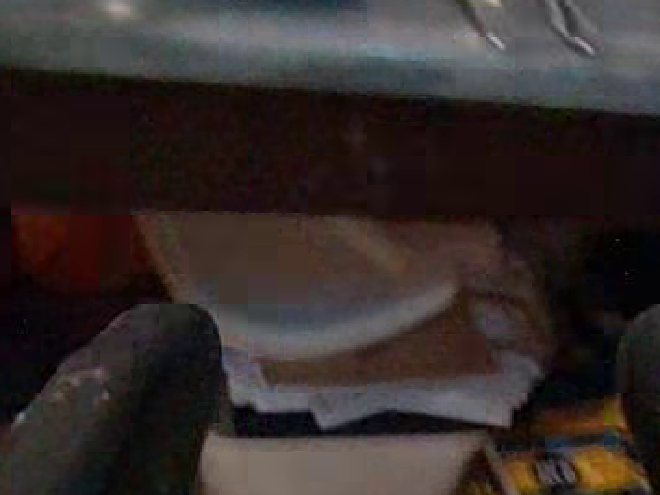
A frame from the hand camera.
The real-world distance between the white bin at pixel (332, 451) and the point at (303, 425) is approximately 5.8 centimetres.
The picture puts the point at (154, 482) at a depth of 7.5 centimetres.
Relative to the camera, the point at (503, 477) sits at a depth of 87.0 centimetres.
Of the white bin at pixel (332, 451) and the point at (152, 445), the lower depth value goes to the point at (152, 445).
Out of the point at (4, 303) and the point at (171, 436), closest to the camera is the point at (171, 436).
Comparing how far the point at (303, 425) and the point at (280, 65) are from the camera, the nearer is the point at (280, 65).
